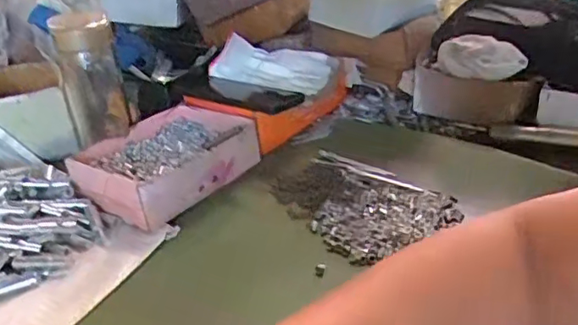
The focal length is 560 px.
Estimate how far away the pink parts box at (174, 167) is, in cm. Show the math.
Opposite edges: (94, 202), (254, 122)
Real size ~ 20.7 cm
Size in pixels = sqrt((254 - 94)**2 + (202 - 122)**2) = 179 px
Distance = focal length * real size / size in pixels = 560 * 20.7 / 179 = 64.8 cm
